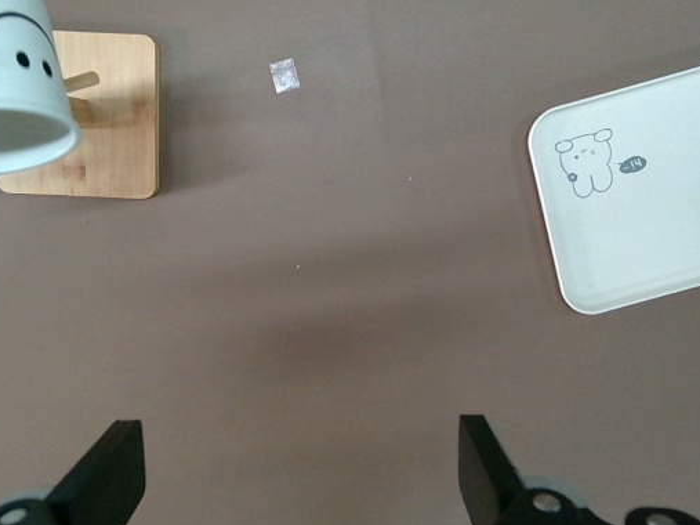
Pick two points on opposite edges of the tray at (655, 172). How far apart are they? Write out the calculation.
True size ≈ 22.1 cm
Edge pixels: (645, 84), (699, 285)
Size in pixels = √((699 − 645)² + (285 − 84)²) = 208 px
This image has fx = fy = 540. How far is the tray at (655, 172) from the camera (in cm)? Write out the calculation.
Distance from the camera = focal length × true size ÷ size in pixels = 540 × 22.1 ÷ 208 = 57.4 cm
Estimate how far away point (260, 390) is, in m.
0.578
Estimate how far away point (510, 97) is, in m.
0.536
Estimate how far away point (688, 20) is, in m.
0.526
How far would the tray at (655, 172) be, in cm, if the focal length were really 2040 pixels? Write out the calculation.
Distance from the camera = focal length × true size ÷ size in pixels = 2040 × 22.1 ÷ 208 = 216.8 cm
